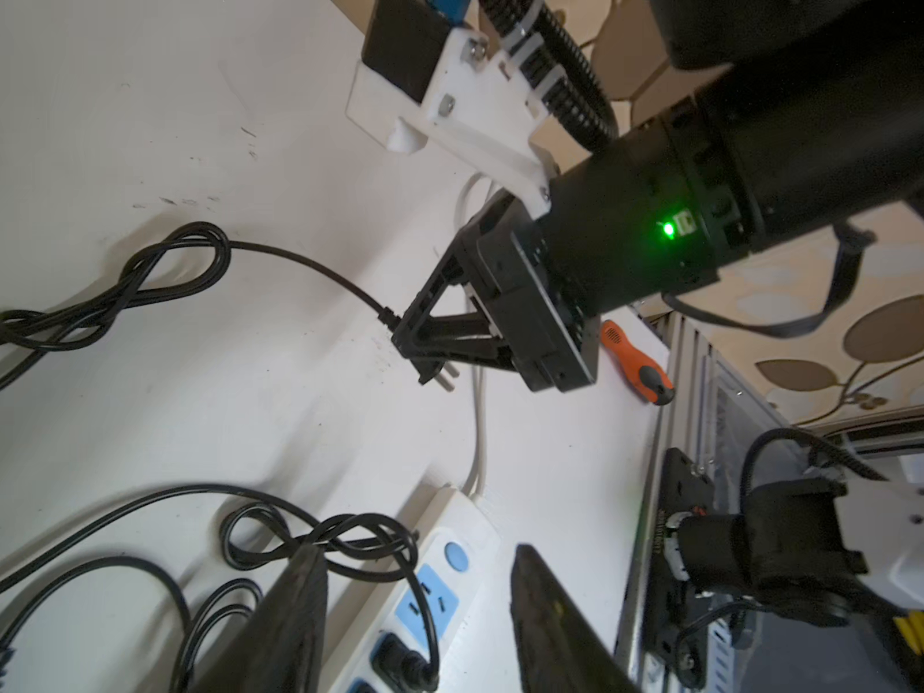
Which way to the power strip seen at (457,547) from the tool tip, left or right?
right
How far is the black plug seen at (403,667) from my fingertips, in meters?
0.154 m
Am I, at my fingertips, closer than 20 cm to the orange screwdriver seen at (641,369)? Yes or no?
no
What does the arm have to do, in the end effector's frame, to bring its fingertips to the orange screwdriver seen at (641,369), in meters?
right by 0.248 m, down by 0.128 m, forward by 0.309 m
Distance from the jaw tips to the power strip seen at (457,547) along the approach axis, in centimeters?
11.3 cm
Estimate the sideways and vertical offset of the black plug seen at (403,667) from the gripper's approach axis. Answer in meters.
left by 0.008 m, down by 0.146 m
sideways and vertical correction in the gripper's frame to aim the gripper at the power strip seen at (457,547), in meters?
right by 0.026 m, down by 0.143 m
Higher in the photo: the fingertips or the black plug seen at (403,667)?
the fingertips
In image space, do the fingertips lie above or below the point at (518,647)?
above
